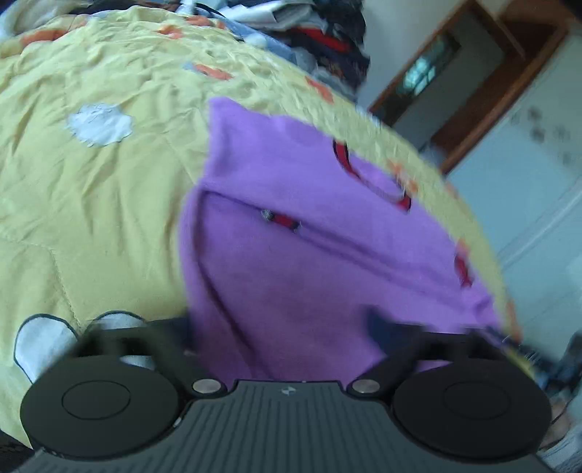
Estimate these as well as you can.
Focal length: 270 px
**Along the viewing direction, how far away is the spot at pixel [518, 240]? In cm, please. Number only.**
83.4

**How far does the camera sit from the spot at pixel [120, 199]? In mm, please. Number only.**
156

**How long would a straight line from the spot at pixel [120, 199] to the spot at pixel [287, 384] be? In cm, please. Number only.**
16.0

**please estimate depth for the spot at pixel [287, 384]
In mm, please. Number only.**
61

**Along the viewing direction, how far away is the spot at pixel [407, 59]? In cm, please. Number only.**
187.6

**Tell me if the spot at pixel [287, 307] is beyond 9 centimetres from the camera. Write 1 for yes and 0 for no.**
1

